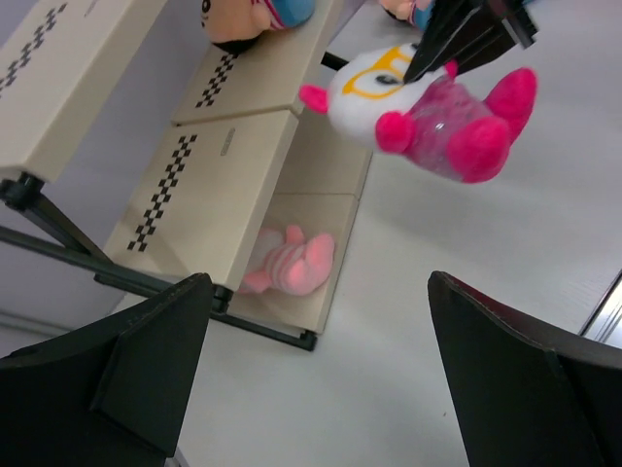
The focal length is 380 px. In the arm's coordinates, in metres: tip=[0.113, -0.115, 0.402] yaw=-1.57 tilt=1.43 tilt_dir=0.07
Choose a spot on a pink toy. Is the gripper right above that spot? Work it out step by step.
Pink toy: pixel (290, 265)
Going straight down, the gripper lands at: (474, 400)
Gap right in the image ~ -0.194 m
Gap up in the image ~ 0.174 m
Image right, in the arm's axes = (cos(yaw), sin(yaw)) = (cos(-1.57), sin(-1.57)) = (0.001, -1.000)
Image up, in the arm's axes = (-sin(yaw), cos(yaw)) = (1.000, 0.001)
Move = gap right * image right + gap up * image up = -0.194 * (0.001, -1.000) + 0.174 * (1.000, 0.001) = (0.174, 0.194) m
Goal = tip + move = (0.113, -0.115) + (0.174, 0.194) = (0.287, 0.079) m
Distance to move = sqrt(0.174**2 + 0.194**2) = 0.261 m
Lined up (within 0.02 m)? 0.261 >= 0.02, so no
